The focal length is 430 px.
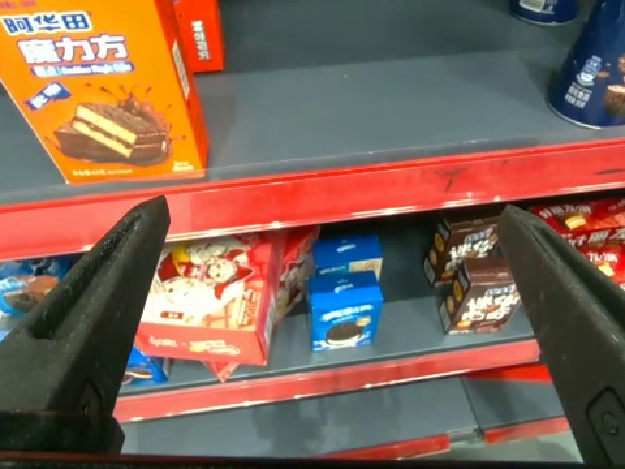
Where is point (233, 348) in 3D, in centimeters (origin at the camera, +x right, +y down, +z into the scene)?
(-8.6, 12.4, 46.1)

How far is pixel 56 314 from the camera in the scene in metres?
0.084

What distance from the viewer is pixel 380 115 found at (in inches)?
13.64

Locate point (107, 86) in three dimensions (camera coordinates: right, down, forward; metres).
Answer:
(-0.120, -0.086, 0.245)

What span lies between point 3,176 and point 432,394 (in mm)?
1012

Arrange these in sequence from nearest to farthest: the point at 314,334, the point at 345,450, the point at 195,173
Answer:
1. the point at 195,173
2. the point at 314,334
3. the point at 345,450

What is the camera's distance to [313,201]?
31.6 cm

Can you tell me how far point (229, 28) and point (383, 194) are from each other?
26.1 centimetres

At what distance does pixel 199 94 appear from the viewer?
0.367 m

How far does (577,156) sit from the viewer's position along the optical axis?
1.094 ft

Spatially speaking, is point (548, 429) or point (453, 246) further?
point (548, 429)

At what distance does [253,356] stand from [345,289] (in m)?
0.162

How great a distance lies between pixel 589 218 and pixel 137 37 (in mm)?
666

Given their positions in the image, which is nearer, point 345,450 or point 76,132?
point 76,132

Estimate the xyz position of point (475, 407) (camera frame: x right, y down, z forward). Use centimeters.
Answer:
(39.4, 41.7, 103.6)

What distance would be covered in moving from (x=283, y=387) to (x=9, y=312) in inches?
18.55

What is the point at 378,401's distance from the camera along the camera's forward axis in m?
1.041

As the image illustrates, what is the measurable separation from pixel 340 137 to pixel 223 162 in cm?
9.1

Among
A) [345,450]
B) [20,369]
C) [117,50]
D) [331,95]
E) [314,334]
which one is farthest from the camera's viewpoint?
[345,450]

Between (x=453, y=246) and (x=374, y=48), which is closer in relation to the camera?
(x=374, y=48)

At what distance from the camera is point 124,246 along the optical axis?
0.102 m

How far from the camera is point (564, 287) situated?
9.9cm

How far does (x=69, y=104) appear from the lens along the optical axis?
0.828 feet
